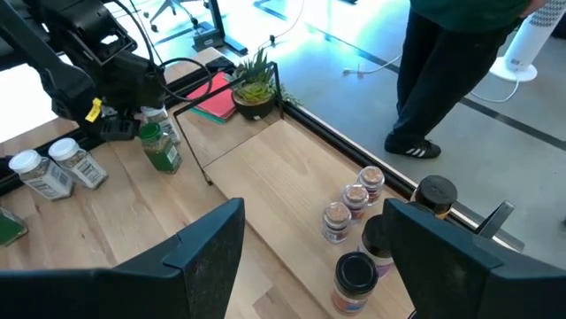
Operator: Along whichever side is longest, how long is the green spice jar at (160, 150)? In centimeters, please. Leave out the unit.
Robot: 11.2
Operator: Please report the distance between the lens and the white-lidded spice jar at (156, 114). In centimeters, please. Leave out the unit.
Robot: 55.6
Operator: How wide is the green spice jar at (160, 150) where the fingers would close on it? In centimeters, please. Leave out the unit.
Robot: 5.4
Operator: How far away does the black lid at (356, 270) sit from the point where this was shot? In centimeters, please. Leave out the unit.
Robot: 30.0
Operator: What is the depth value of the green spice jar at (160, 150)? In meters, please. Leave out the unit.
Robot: 0.538
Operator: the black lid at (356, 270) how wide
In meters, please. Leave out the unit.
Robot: 0.043
